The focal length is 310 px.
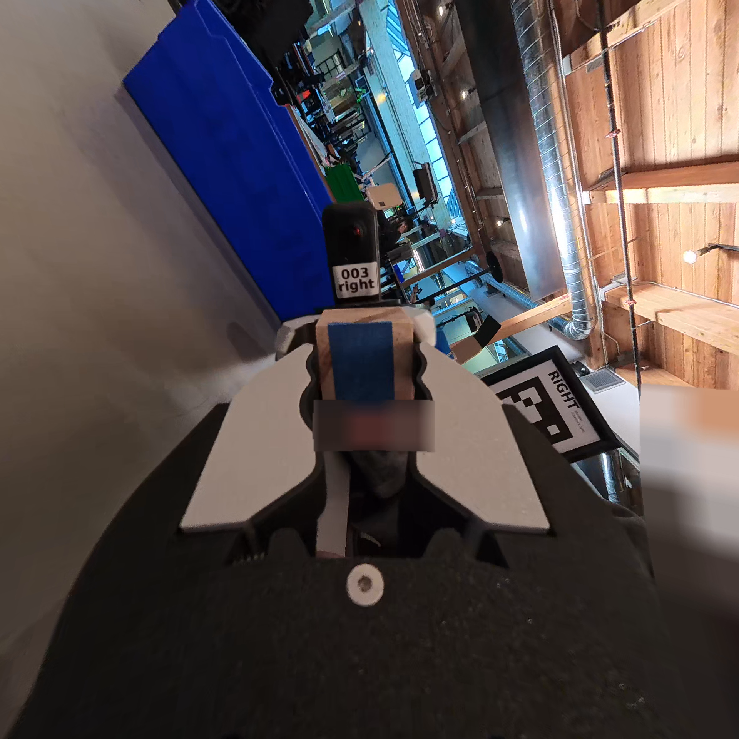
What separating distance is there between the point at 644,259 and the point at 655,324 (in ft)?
2.511

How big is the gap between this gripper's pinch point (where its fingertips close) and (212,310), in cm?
18.4

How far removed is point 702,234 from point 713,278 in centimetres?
43.5

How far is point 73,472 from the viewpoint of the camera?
0.130 metres

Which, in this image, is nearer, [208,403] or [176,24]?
[208,403]

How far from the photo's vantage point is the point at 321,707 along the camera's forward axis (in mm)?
38

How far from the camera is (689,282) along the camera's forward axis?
10.356 feet

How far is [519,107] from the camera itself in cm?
319.8

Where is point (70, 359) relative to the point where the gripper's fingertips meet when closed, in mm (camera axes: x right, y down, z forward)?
(-140, 5, 3)

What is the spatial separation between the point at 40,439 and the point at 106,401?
3.1 centimetres

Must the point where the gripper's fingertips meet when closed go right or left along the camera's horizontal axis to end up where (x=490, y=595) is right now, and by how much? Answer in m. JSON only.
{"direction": "right", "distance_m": 0.020}

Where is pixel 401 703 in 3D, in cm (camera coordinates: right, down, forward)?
(0.4, 4.1, 3.8)

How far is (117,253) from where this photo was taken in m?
0.196

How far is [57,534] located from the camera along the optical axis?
117mm

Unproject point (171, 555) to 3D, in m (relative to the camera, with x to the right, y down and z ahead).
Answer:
(-0.036, 0.034, 0.056)

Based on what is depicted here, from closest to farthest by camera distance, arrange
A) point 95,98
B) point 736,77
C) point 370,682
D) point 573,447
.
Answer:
point 370,682, point 95,98, point 573,447, point 736,77

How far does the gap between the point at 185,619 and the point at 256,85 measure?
56.7cm

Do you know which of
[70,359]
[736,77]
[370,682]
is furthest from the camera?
[736,77]

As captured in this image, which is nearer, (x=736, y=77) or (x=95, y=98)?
(x=95, y=98)

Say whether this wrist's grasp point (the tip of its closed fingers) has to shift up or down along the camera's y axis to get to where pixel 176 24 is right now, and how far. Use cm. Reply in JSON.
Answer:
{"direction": "up", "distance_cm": 26.9}

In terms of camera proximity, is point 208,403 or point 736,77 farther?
point 736,77

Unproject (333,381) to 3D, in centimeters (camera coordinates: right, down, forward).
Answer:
(-1.5, 0.5, 13.1)

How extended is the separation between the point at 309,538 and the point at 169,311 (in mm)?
201

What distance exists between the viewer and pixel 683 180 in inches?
98.83

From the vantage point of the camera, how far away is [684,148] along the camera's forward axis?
266.5cm

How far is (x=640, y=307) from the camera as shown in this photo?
340.9 cm

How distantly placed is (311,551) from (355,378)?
0.189 m
